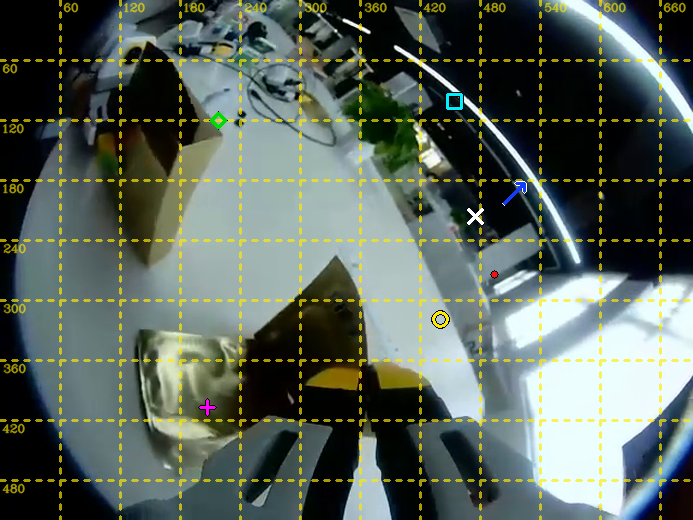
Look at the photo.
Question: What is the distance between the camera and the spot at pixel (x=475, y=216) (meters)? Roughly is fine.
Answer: Approximately 5.0 metres.

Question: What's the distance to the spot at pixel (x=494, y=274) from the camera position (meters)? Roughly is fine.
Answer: It's about 5.1 metres away.

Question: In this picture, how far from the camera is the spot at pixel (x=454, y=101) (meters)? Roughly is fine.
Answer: It's roughly 3.9 metres from the lens.

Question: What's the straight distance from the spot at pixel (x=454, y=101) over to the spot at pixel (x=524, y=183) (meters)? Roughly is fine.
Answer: They're about 2.4 metres apart.

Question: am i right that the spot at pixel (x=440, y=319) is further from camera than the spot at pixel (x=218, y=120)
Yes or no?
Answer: Yes

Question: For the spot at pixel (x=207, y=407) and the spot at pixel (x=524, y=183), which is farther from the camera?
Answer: The spot at pixel (x=524, y=183) is further.

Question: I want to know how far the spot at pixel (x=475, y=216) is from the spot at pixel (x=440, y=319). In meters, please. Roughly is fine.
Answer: My estimate is 5.0 metres.

